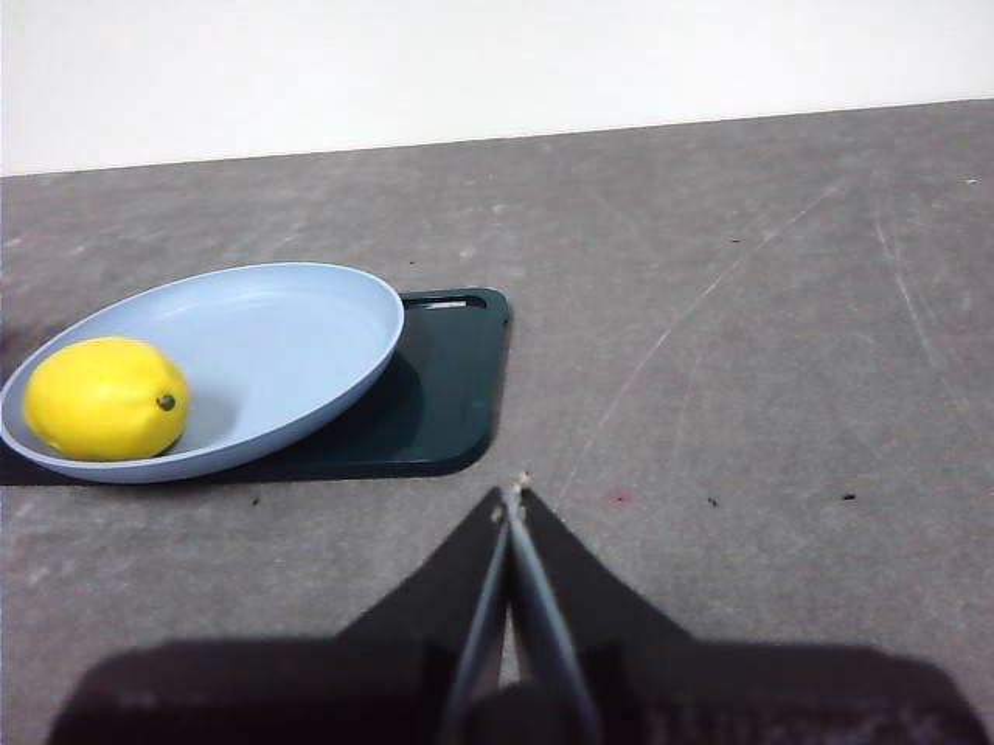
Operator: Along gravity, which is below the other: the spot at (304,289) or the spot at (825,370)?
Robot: The spot at (825,370) is lower.
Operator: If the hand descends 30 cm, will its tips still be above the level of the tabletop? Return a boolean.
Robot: false
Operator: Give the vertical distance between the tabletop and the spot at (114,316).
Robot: Its height is 2.9 cm.
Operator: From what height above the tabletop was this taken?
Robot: The camera is at 21.3 cm.
